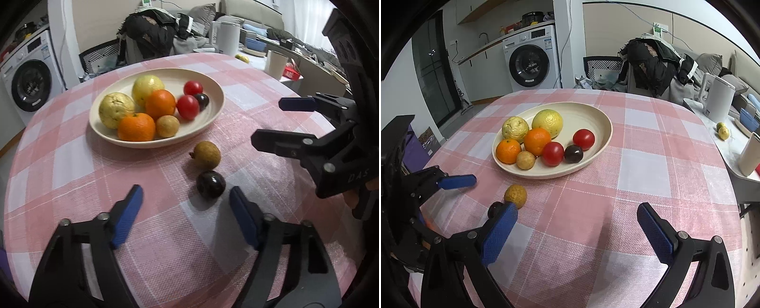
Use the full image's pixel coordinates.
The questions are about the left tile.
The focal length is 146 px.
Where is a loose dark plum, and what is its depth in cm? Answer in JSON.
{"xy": [210, 184], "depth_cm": 12.9}
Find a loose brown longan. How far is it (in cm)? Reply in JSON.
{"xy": [207, 155], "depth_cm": 14.5}
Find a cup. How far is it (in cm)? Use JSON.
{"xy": [276, 63], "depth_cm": 53.0}
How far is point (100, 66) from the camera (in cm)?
143.7
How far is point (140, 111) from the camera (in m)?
0.219
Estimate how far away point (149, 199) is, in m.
0.141
